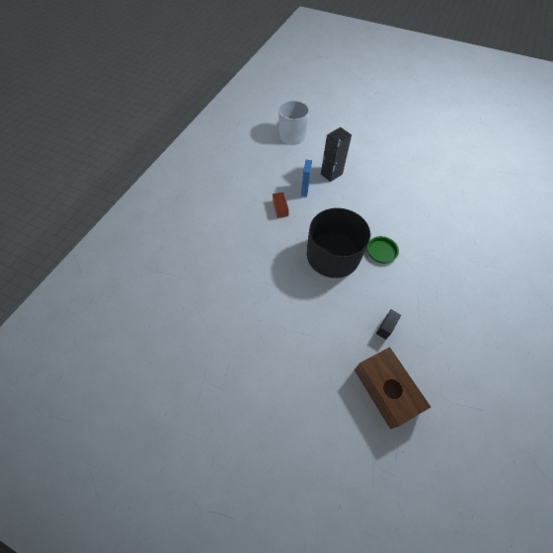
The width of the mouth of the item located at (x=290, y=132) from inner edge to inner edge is 2.7 inches.
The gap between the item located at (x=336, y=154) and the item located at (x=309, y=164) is 1.7 inches.
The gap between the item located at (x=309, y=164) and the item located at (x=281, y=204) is 1.6 inches.
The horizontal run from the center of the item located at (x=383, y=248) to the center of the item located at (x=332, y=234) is 3.9 inches.
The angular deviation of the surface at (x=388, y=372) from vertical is 90°.
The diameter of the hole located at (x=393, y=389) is 1.1 inches.
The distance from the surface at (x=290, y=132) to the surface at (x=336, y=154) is 6.3 inches.
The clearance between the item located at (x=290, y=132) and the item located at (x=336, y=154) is 4.2 inches.
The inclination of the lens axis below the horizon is 60°.
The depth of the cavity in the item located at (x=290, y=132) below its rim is 2.7 inches.
